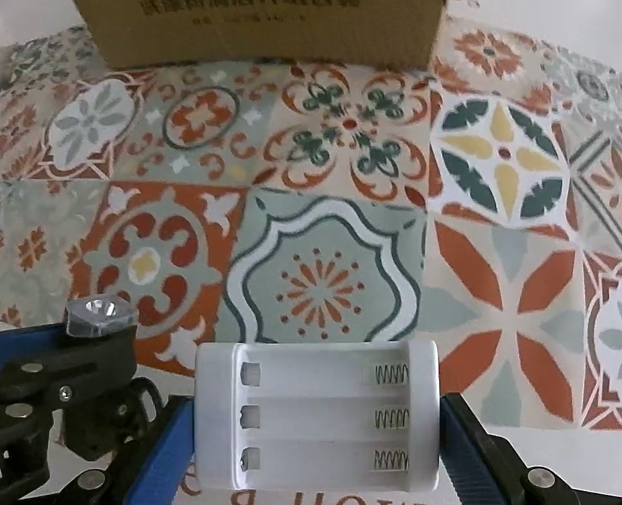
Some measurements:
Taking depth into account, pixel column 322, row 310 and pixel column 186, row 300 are 6.7 centimetres apart.
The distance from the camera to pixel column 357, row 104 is 22.4 centimetres.
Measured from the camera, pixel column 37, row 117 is 25.4 centimetres away.
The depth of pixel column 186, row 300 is 18.4 centimetres.
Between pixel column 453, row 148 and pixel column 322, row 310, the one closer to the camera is pixel column 322, row 310.
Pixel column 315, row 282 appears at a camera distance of 18.3 centimetres.
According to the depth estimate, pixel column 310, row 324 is 17.6 centimetres from the camera.
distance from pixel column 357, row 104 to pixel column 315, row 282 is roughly 11.5 centimetres
